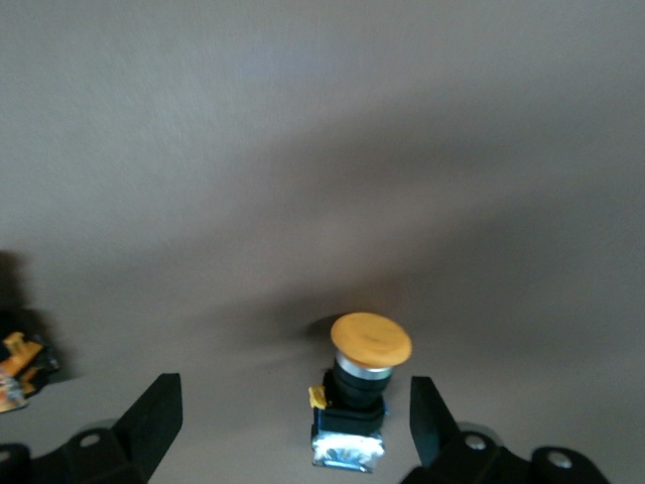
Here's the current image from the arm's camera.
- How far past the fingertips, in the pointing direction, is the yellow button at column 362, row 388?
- 2.2cm
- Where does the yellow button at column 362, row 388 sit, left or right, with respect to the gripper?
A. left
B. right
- B
